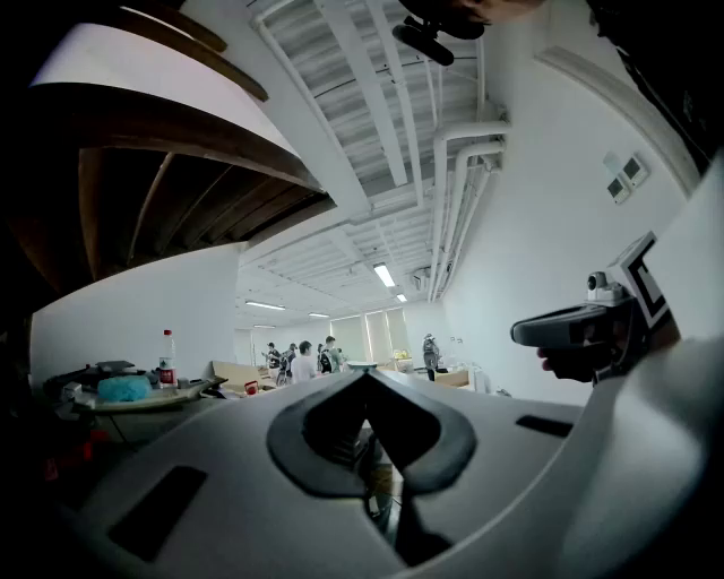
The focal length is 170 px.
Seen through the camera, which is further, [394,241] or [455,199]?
[394,241]

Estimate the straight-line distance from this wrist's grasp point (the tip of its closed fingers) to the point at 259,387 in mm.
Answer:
2056

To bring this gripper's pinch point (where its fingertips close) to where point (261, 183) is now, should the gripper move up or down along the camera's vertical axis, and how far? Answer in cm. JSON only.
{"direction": "up", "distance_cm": 63.5}

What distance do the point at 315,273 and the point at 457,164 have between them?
9.533ft

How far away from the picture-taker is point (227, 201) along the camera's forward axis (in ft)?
2.704

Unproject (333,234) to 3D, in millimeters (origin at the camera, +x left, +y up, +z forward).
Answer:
(348, 623, 1920)

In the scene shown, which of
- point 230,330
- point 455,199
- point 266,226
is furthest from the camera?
point 266,226

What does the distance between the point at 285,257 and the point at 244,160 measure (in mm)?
2218

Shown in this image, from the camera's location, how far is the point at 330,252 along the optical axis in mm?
2686

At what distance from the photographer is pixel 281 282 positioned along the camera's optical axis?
323.9 centimetres

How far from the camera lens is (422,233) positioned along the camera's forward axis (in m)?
2.442

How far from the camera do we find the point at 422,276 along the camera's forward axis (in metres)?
3.794

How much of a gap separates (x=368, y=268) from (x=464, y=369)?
2.578m

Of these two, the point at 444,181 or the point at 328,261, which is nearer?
the point at 444,181

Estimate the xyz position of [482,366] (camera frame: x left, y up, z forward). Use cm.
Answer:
(-197.5, -131.0, 233.6)

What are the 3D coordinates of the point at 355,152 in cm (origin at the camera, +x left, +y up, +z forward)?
(5.8, 109.8, 116.0)

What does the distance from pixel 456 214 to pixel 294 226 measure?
64.17 inches

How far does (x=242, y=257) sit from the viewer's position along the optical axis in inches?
74.78

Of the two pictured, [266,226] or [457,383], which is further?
[457,383]

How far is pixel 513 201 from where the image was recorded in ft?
3.386

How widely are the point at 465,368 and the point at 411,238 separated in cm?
253.2

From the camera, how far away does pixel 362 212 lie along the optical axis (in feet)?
5.076

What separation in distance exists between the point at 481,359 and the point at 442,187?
2.727m

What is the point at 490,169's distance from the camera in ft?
3.093

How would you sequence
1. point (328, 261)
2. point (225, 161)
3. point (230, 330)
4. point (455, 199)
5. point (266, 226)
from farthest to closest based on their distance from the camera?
1. point (328, 261)
2. point (266, 226)
3. point (230, 330)
4. point (455, 199)
5. point (225, 161)

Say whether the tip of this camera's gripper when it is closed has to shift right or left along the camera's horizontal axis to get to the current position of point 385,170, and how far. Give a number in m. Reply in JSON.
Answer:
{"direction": "right", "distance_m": 0.193}

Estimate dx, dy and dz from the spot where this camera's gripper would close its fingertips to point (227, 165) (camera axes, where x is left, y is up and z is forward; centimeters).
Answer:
(55.4, 55.0, 38.2)
